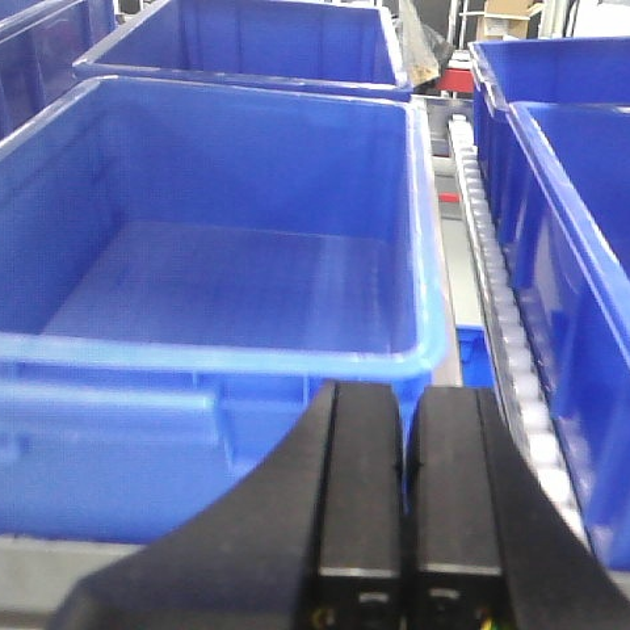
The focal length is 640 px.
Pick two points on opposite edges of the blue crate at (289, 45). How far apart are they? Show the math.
Actual span: about 35.0 cm
Opposite edges: (116, 33), (401, 54)
Apparent span = sqrt((401 - 116)^2 + (54 - 33)^2) = 286 px
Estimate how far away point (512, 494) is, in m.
0.089
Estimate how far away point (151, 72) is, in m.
0.667
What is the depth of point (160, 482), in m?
0.342
